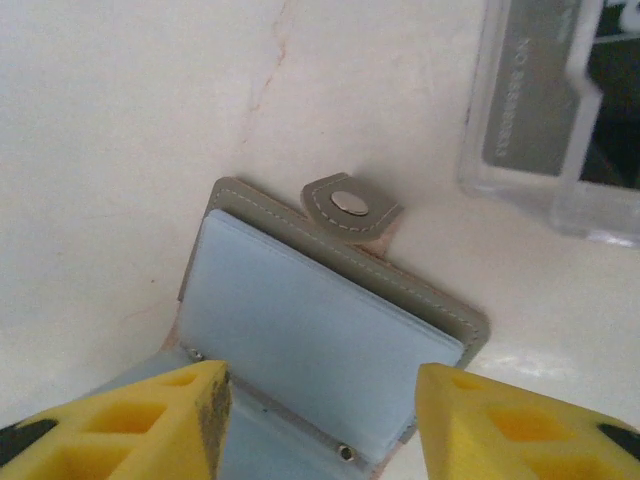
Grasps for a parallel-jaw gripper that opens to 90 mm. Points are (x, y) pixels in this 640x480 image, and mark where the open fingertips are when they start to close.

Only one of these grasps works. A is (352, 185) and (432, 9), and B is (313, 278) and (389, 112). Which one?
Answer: B

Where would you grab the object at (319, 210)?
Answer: [[329, 246], [377, 158]]

